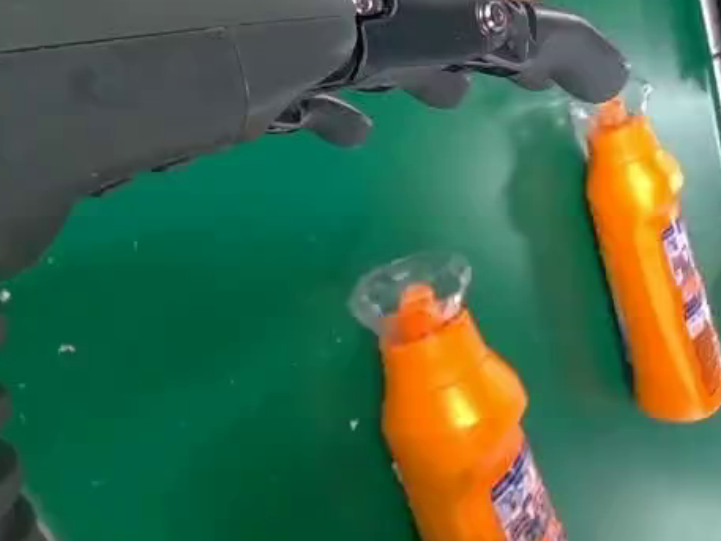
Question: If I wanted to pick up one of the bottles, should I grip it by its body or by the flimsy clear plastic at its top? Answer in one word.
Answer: Body

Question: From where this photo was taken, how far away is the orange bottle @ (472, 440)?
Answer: Around 32.7 centimeters.

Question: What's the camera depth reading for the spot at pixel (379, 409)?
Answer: Around 36.0 centimeters.

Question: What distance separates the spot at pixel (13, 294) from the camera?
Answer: Around 24.5 centimeters.

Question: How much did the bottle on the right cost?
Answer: Can't tell from the photo.

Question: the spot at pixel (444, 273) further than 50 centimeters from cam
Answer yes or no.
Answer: No.

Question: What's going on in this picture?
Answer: A dark robotic hand reaches over a green surface where two orange bottles with clear plastic around their tops are lying.

